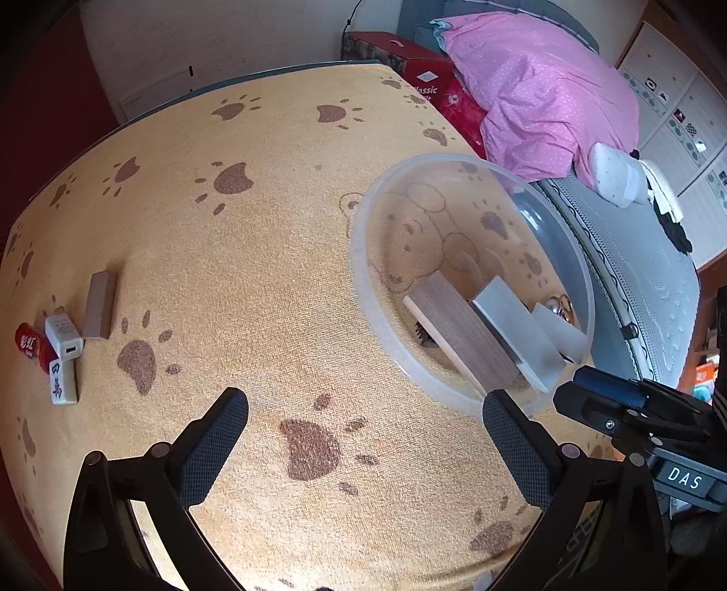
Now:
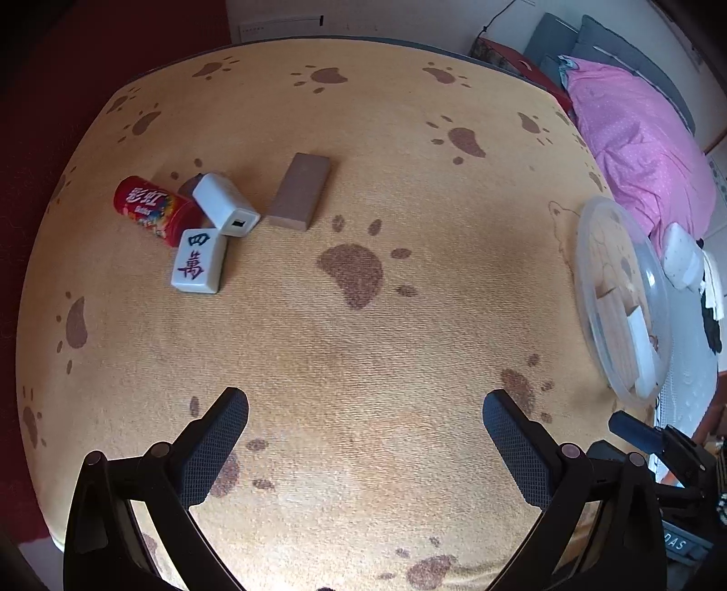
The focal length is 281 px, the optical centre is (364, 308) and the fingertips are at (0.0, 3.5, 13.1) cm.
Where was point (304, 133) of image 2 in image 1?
[103, 248]
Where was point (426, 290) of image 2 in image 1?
[187, 364]
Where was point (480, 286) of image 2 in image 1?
[237, 341]
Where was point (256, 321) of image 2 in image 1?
[99, 417]
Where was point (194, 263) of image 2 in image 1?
[57, 386]
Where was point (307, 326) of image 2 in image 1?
[123, 415]
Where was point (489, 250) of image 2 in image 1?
[245, 298]
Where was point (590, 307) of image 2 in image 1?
[381, 315]
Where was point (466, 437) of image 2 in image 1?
[263, 492]
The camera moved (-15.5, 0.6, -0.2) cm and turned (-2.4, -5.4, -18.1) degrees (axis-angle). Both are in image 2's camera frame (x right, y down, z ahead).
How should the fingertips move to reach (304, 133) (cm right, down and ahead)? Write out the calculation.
In image 1: (103, 248)
Lens distortion: too large to triangulate
Depth ≈ 20.1 cm
Right of the camera ≈ -5.1 cm
Down from the camera ≈ -14.9 cm
Offset = (right, down, depth) − fingertips = (-5.1, -14.9, 20.1) − (0.0, 3.5, 13.1) = (-5.1, -18.4, 7.0) cm
Between the fingers? no
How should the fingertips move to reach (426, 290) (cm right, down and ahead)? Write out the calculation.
In image 1: (187, 364)
Lens distortion: too large to triangulate
Depth ≈ 18.2 cm
Right of the camera = (x − centre x) × depth / focal length = (426 − 364) × 18.2 / 281 = 4.0 cm
Down from the camera = (y − centre y) × depth / focal length = (290 − 308) × 18.2 / 281 = -1.2 cm
Offset = (right, down, depth) − fingertips = (4.0, -1.2, 18.2) − (0.0, 3.5, 13.1) = (4.0, -4.7, 5.1) cm
Between the fingers? no
